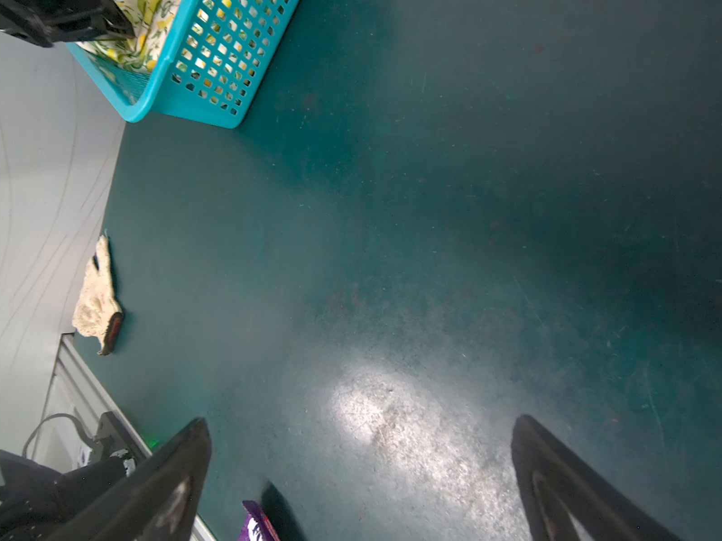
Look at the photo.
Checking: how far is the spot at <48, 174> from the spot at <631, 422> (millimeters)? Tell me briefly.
734 millimetres or so.
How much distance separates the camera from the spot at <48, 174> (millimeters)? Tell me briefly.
Approximately 464 millimetres.
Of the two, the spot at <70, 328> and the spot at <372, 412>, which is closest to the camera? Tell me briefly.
The spot at <372, 412>, it seems.
